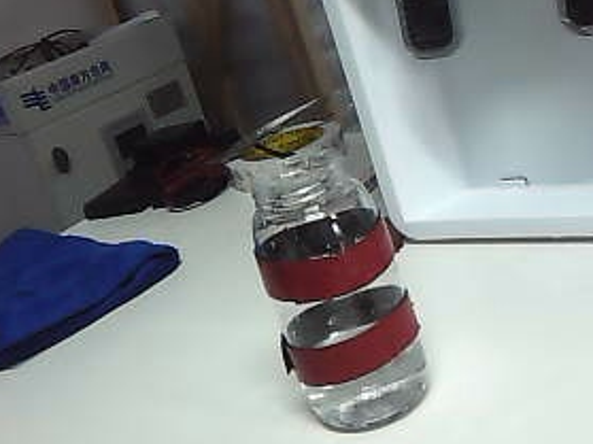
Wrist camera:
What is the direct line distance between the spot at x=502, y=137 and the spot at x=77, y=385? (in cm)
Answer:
31.6 cm
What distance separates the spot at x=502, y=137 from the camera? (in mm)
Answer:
630 mm
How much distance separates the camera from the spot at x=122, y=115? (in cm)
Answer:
229.8 cm
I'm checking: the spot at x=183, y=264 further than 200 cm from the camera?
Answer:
No
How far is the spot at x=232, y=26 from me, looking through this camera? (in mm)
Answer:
2537 mm
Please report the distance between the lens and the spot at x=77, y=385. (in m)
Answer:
0.621 m
